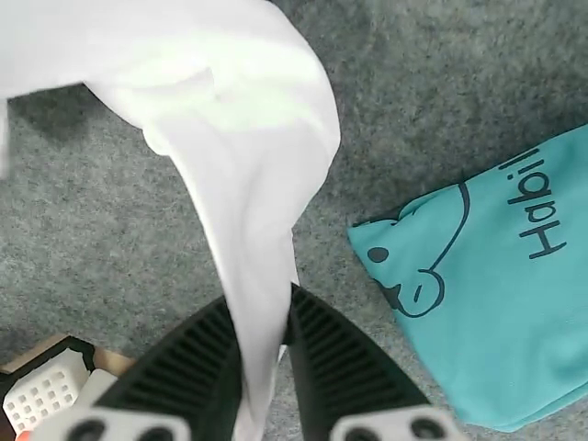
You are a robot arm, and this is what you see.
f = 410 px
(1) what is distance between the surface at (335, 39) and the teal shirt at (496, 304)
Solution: approx. 159 millimeters
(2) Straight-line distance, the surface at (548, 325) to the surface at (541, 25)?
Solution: approx. 151 millimeters
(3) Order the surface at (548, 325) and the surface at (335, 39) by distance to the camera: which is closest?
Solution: the surface at (335, 39)
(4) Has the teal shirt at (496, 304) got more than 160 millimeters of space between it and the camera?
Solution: yes
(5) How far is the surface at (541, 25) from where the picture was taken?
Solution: approx. 186 millimeters
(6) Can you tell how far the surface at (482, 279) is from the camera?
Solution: approx. 220 millimeters
